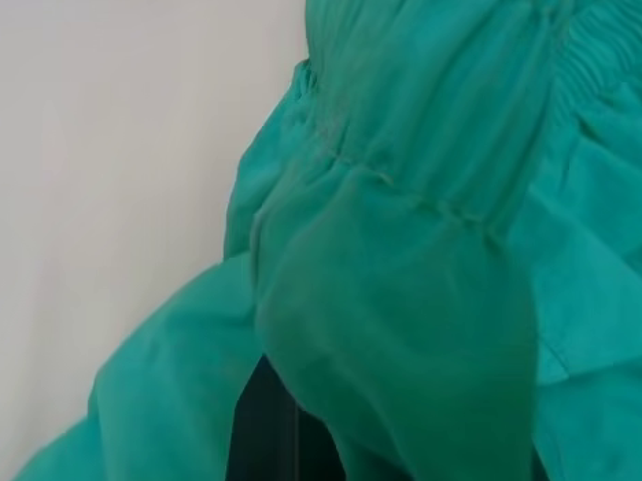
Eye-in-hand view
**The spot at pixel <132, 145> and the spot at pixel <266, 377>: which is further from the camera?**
the spot at pixel <132, 145>

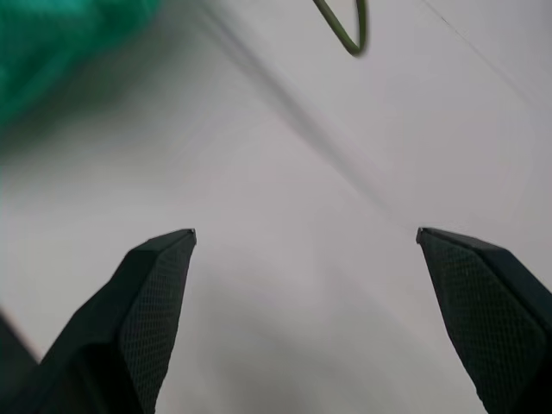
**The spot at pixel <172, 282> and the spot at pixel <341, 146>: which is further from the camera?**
the spot at pixel <341, 146>

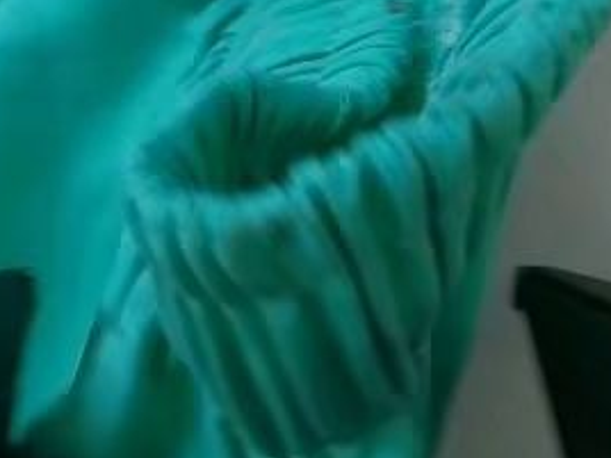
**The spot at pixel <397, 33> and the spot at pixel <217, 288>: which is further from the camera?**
the spot at pixel <397, 33>

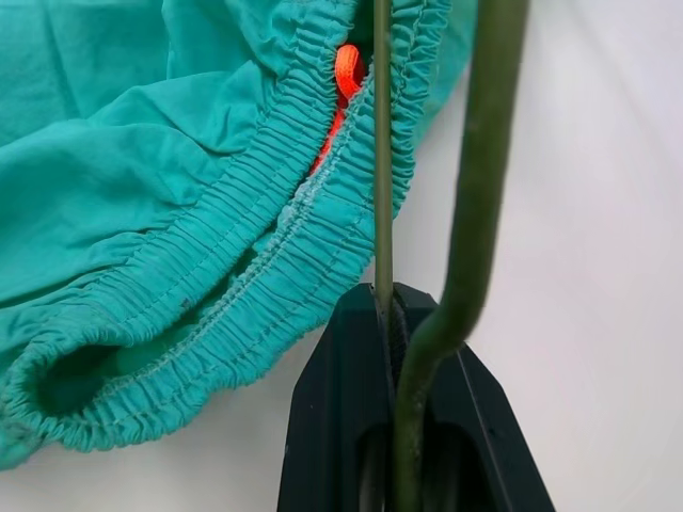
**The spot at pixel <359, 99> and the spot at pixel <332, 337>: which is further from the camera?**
the spot at pixel <359, 99>

